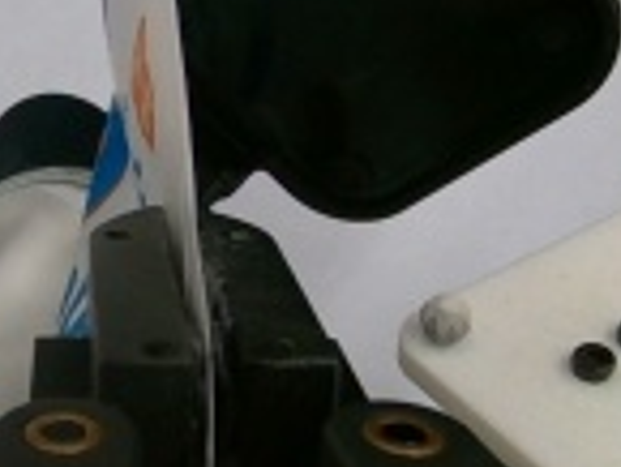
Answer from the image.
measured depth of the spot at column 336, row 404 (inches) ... 3.4
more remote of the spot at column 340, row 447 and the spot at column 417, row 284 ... spot at column 417, row 284
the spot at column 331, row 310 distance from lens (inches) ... 12.5
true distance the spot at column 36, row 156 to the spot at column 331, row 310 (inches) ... 5.9
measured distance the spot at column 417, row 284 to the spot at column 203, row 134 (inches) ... 6.0
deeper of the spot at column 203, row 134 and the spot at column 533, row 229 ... spot at column 533, row 229
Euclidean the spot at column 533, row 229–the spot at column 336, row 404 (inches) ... 11.8
